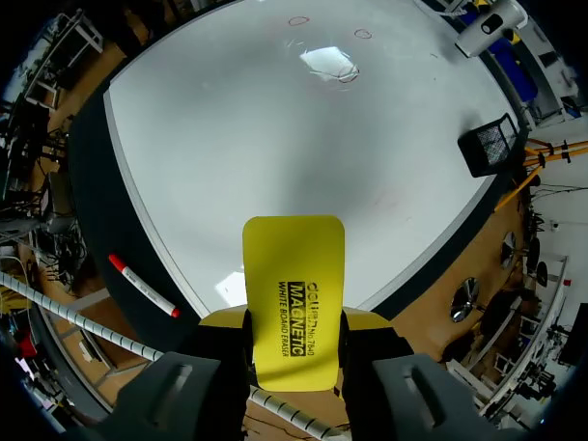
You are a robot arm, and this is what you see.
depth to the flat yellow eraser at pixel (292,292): 8.6 centimetres.
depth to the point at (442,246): 24.2 centimetres.
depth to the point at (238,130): 22.2 centimetres.
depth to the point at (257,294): 8.7 centimetres.
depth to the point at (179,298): 22.6 centimetres.
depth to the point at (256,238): 8.8 centimetres.
